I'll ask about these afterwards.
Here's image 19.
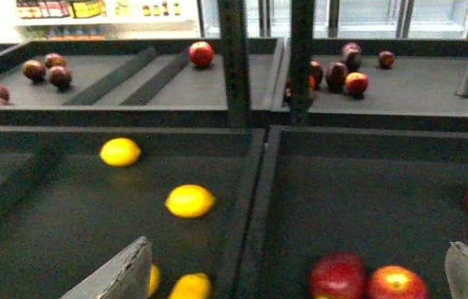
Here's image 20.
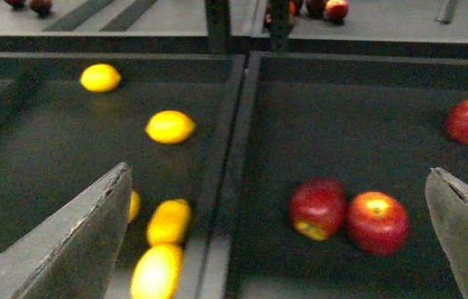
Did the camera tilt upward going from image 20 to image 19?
Yes.

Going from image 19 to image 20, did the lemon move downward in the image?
No.

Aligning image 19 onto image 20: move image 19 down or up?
Up.

